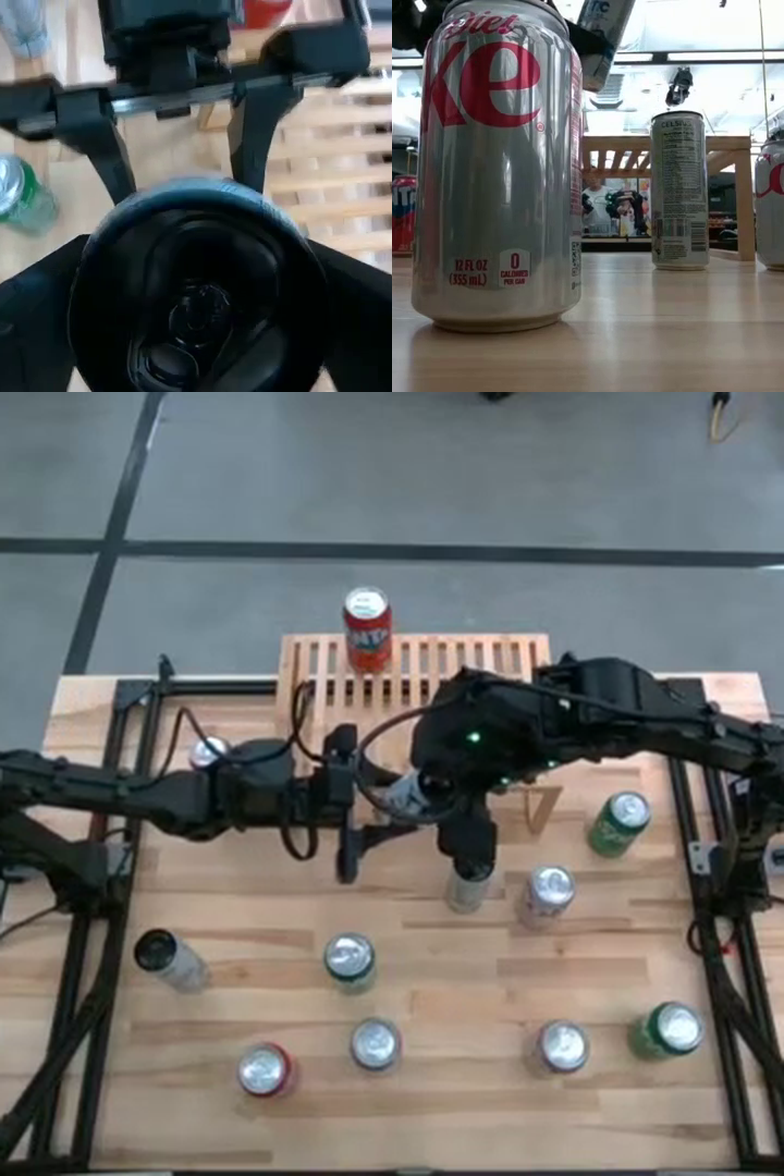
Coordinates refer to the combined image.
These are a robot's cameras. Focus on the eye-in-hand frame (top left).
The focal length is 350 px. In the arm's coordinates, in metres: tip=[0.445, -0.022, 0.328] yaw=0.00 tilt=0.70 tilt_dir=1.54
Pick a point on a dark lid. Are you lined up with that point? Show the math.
Dark lid: pixel (195, 284)
Spot straight below the gripper: (201, 252)
Offset right in the image ≈ -0.005 m
Offset up in the image ≈ -0.012 m
Image right, in the arm's axes = (cos(yaw), sin(yaw)) = (cos(0.00), sin(0.00)) = (1.000, 0.000)
Image up, in the arm's axes = (-sin(yaw), cos(yaw)) = (0.000, 1.000)
Move = offset right × image right + offset up × image up = -0.005 × (1.000, 0.000) + (-0.012) × (0.000, 1.000) = (-0.005, -0.012) m
Goal = tip + move = (0.445, -0.022) + (-0.005, -0.012) = (0.440, -0.034) m
Length of the move = √((-0.005)² + (-0.012)²) = 0.013 m
Lined up (within 0.02 m)? 0.013 < 0.02, so yes
